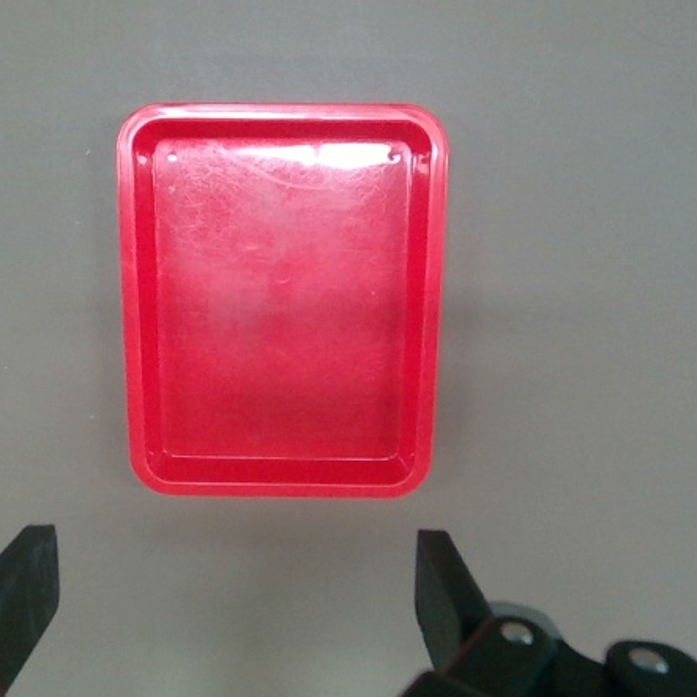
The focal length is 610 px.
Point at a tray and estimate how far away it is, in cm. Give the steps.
Pixel: (284, 224)
Opposite edges: (283, 104), (283, 495)
Size in pixels = 495 - 104 = 391 px
Physical size ≈ 32.8 cm
Depth = focal length · physical size / size in pixels = 610 · 32.8 / 391 = 51.2 cm
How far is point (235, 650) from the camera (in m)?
0.603
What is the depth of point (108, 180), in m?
0.518
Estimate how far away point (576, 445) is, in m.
0.553
